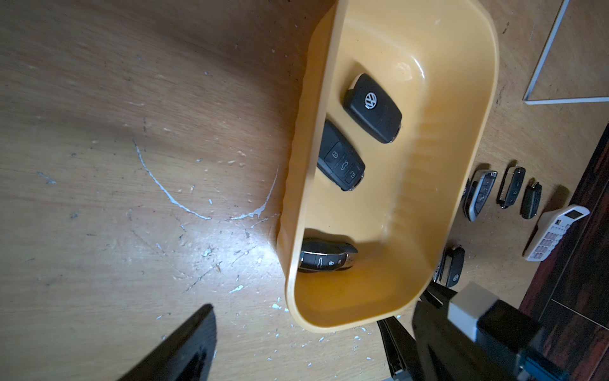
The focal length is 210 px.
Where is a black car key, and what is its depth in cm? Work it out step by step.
Location: (341, 165)
Edges: (321, 170), (351, 144)
Size in pixels = √((351 - 321)² + (170 - 144)²) = 40 px
True size ≈ 3.6 cm
Depth = focal length · true size / size in pixels = 210 · 3.6 / 40 = 18.9 cm
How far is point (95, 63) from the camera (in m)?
0.123
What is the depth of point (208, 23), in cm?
14.0
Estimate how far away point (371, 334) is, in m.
0.326
